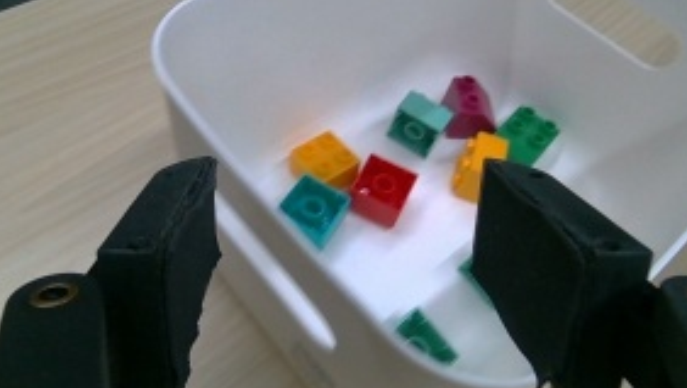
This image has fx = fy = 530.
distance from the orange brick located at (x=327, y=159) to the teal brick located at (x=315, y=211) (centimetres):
3.6
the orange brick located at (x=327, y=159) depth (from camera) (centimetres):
32.4
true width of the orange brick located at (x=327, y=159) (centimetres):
4.2
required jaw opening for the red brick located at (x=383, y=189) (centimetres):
3.1
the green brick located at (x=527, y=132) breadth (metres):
0.031
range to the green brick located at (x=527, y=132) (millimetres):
348
